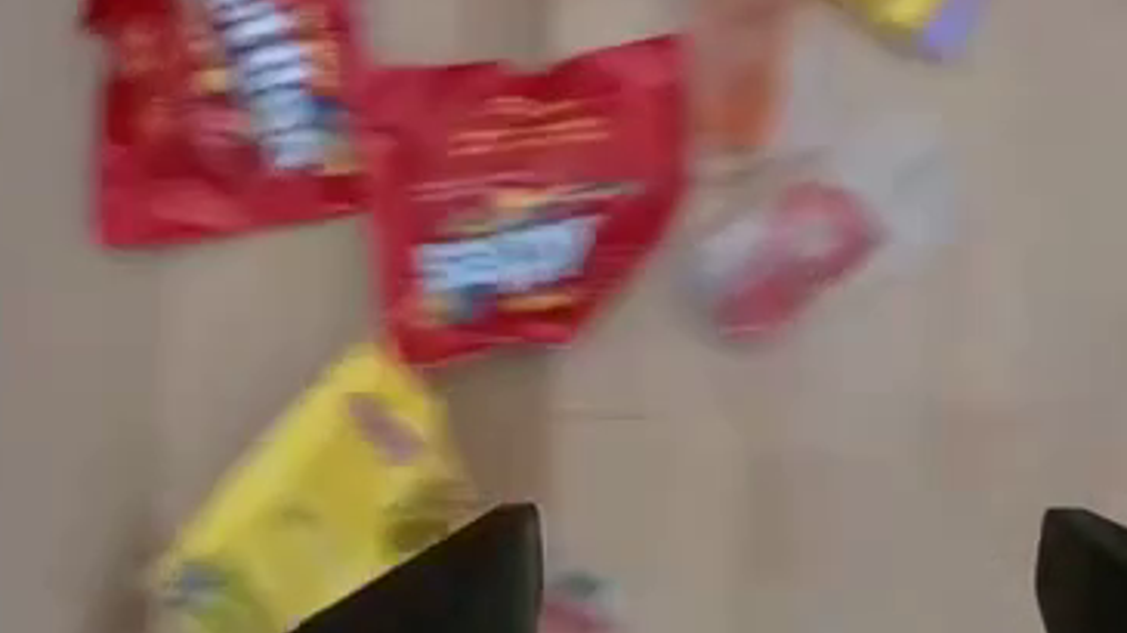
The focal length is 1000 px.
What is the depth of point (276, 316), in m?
0.24
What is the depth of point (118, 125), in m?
0.22
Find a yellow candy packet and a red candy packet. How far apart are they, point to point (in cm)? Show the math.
Yellow candy packet: pixel (341, 495), depth ≈ 22.4 cm
Red candy packet: pixel (217, 1), depth ≈ 22.5 cm
Gap across the image ≈ 11.5 cm
Depth gap = 22.5 − 22.4 = 0.1 cm
Straight-line distance = √(gap across the image² + depth gap²) = √(11.5² + 0.1²) = 11.5 cm
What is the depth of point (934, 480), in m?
0.26
